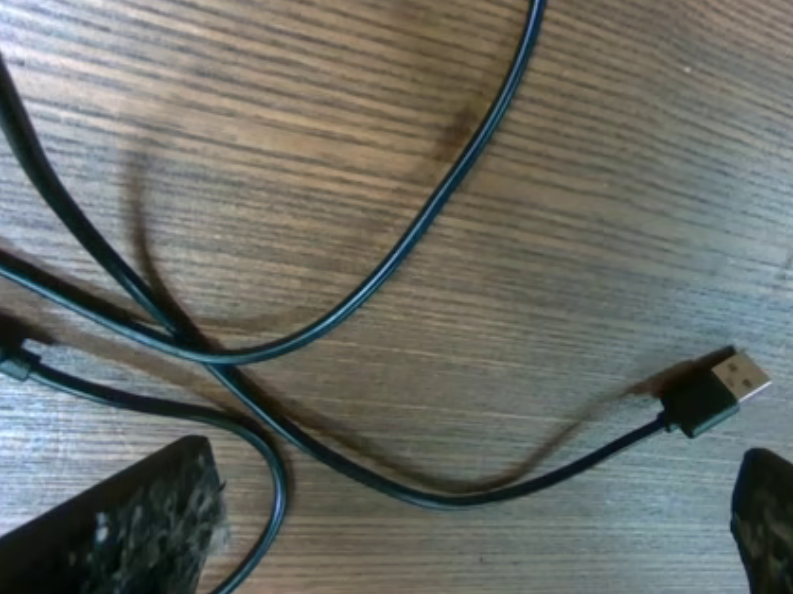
The width across the small plug at x=703, y=398 works out to 0.015 m.
